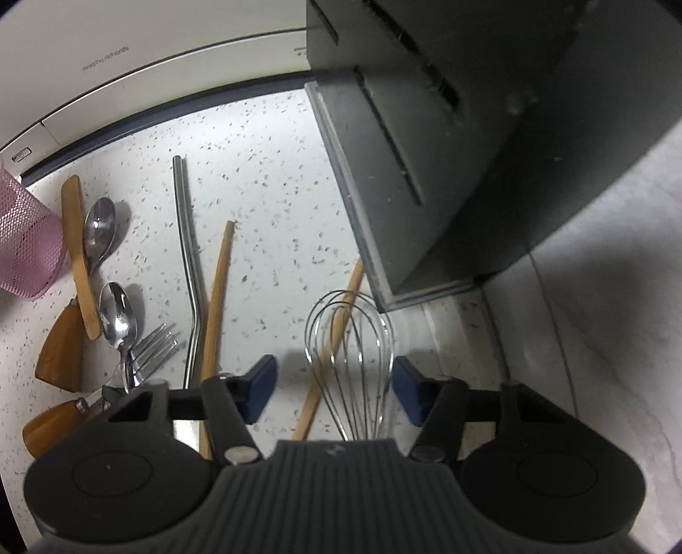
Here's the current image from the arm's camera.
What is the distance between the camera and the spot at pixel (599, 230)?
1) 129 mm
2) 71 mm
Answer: 2
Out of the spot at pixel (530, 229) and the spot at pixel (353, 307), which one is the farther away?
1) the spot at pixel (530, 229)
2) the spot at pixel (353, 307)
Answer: 2
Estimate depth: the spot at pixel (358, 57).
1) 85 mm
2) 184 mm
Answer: 1
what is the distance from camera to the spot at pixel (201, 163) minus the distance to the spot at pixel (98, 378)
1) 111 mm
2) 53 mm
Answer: 2
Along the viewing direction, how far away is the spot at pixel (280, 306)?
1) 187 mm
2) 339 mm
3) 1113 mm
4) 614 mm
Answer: 1
